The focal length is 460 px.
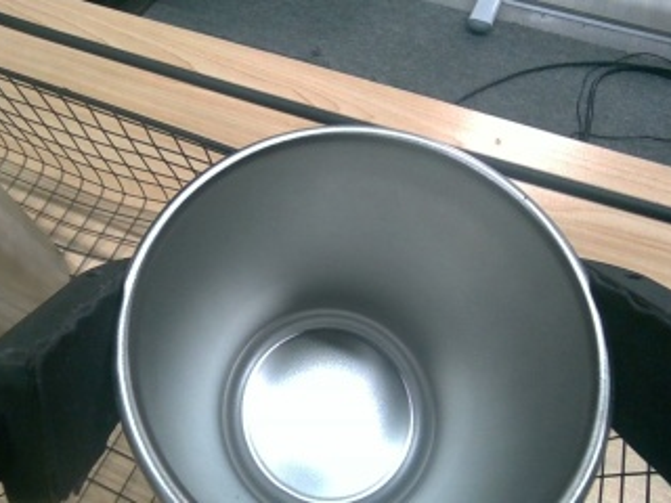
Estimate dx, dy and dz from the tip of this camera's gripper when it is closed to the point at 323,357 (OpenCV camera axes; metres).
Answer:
(-0.007, 0.022, 0.008)

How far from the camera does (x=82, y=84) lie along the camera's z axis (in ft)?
0.94

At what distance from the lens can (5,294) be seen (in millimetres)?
170

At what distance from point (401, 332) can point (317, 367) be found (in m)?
0.02

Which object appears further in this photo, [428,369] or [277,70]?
[277,70]

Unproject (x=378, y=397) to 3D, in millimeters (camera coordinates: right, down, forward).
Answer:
(11, 37, 116)

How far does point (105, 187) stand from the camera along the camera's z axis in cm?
24.9

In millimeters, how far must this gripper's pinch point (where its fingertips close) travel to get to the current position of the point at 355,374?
26

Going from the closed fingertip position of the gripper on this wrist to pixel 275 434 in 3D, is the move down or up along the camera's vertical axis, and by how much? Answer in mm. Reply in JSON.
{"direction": "down", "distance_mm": 38}

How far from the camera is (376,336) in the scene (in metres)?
0.12

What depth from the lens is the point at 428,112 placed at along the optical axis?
0.29m

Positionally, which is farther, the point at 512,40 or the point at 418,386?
the point at 512,40

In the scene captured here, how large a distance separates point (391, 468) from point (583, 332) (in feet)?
0.18

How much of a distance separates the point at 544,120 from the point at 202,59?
1.11m

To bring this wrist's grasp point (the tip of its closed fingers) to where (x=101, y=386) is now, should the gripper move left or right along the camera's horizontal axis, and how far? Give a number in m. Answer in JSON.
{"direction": "left", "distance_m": 0.040}

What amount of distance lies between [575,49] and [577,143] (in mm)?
1291

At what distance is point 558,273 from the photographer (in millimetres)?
85

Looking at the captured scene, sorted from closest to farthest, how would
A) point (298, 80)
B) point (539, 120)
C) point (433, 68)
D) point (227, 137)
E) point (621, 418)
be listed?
point (621, 418) → point (227, 137) → point (298, 80) → point (539, 120) → point (433, 68)

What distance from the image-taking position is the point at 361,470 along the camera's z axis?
0.11 metres

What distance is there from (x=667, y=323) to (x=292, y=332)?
0.264ft

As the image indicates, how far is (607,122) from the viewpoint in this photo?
1201 millimetres

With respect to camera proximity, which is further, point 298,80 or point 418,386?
point 298,80

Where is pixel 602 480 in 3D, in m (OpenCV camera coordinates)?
(0.108, 0.093, 0.189)

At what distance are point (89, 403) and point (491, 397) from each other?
76 mm

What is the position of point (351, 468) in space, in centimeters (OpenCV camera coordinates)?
(0.4, 5.1, 10.6)

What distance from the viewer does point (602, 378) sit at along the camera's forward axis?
3.04 inches

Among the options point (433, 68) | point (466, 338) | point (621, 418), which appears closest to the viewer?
point (621, 418)
